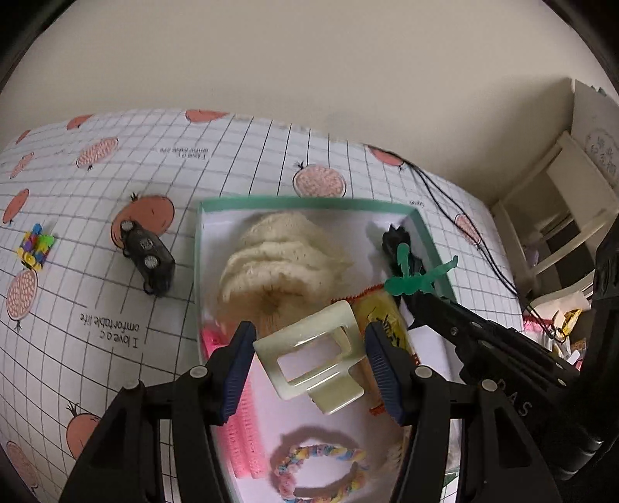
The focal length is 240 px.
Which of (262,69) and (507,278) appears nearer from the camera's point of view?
(262,69)

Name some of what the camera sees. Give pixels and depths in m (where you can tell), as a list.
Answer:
- multicoloured block toy (35,252)
- black toy car (149,257): 0.142 m
- teal-rimmed box (271,202): 0.200 m
- cream rectangular hair clip (315,358): 0.172 m

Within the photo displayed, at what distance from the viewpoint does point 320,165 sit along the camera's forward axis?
0.919ft

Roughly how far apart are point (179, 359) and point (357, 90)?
0.41 metres

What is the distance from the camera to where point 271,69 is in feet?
0.87

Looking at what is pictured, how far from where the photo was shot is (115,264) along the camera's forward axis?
0.520ft

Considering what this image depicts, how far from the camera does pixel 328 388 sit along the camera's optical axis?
10.8 centimetres

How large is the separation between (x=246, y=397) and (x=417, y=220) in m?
0.24

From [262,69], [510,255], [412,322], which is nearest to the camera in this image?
[412,322]

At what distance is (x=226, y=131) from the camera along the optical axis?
269 mm

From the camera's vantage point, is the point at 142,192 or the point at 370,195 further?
the point at 370,195

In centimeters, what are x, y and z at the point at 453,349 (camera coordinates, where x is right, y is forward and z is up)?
(15.0, 20.1, -8.5)

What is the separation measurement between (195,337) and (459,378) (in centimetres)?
24.8

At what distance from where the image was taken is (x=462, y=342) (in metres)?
0.12

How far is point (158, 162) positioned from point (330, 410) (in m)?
0.29

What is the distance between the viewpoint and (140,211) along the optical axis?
18.7 cm

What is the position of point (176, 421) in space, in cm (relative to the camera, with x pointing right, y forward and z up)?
(-3.7, 4.9, -4.4)

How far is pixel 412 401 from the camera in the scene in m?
0.07
